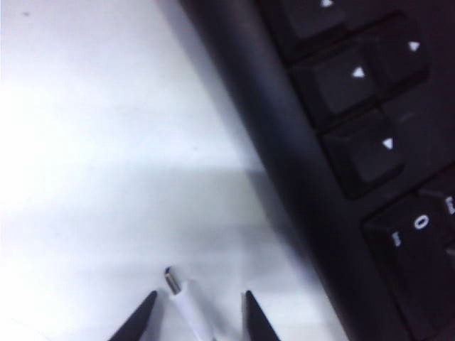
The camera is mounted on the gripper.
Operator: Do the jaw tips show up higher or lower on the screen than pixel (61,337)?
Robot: Higher
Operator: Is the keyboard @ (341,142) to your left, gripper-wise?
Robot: No
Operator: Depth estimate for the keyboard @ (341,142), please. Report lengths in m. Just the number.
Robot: 0.084
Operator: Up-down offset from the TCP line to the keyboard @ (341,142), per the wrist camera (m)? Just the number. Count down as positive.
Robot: -0.044
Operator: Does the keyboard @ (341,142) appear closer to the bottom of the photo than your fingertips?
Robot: No
